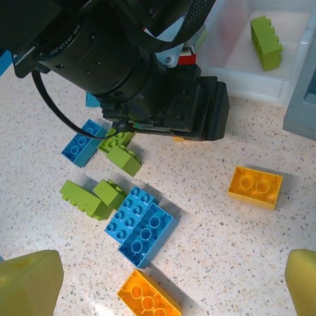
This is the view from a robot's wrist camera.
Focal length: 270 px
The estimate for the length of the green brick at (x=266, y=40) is 7.0 centimetres.
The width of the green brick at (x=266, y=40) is 3.1 centimetres.
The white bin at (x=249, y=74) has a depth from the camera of 29.5 centimetres.
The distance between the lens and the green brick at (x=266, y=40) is 32.2 centimetres.
